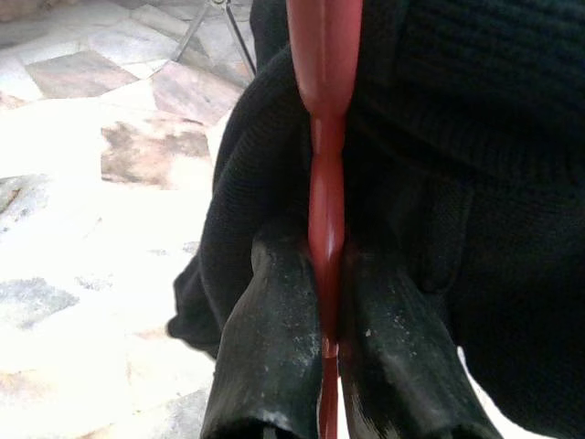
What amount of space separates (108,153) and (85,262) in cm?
33.2

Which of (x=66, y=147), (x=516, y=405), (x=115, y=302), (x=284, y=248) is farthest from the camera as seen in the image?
(x=66, y=147)

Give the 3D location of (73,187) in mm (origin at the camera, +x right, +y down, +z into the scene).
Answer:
(-561, -89, 930)

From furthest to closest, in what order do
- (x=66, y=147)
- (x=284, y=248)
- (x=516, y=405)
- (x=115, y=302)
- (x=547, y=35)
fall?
1. (x=66, y=147)
2. (x=115, y=302)
3. (x=516, y=405)
4. (x=284, y=248)
5. (x=547, y=35)

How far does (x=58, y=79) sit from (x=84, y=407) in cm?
97.1

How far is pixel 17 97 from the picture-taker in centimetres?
106.2

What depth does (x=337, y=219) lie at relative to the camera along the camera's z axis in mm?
77

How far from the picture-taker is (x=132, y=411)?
692 mm

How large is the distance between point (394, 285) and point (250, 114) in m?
0.047

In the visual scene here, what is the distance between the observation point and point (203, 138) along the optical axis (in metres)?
1.093

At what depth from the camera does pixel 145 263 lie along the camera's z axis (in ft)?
2.804

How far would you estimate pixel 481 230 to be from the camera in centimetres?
8.5

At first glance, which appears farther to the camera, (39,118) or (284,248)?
(39,118)

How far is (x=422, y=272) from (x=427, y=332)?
4.1 cm

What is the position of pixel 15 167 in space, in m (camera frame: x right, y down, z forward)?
(-0.712, -0.141, 0.934)

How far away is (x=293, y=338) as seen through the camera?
5.5cm

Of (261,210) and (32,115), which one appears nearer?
(261,210)

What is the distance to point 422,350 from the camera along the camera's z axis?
54 millimetres

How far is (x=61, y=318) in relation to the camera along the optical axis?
0.758 meters

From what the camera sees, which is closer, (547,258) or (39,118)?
(547,258)

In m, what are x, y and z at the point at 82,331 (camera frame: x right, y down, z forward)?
(-0.434, 0.225, 0.752)

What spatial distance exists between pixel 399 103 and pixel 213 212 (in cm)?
5.8

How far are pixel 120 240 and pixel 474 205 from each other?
91.7 cm
